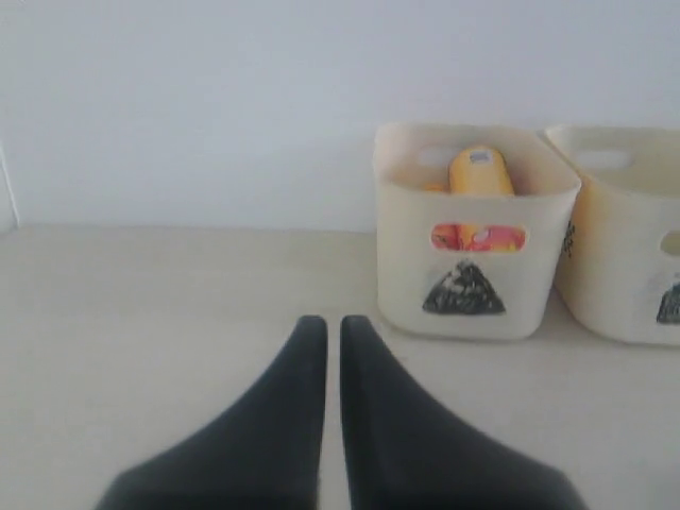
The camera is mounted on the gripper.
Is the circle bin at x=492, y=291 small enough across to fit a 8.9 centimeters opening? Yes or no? No
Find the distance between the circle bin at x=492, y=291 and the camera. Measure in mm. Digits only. 462
